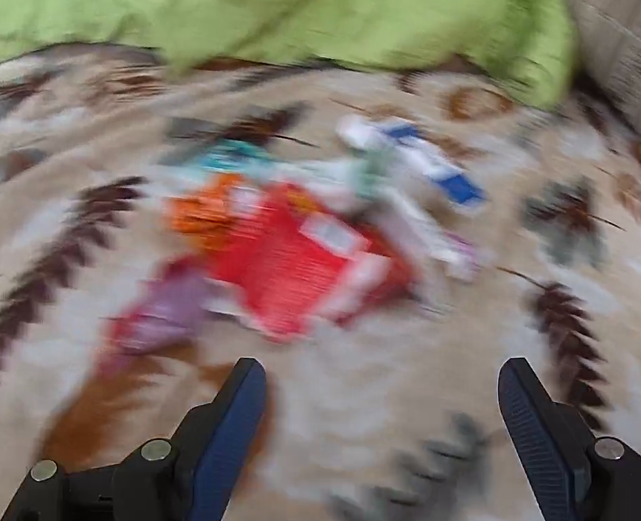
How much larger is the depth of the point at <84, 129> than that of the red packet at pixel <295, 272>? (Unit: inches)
4.6 inches.
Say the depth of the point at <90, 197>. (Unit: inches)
12.2 inches.
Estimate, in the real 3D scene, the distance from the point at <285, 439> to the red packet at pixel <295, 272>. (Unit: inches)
3.9 inches.
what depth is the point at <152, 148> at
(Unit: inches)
14.3 inches.
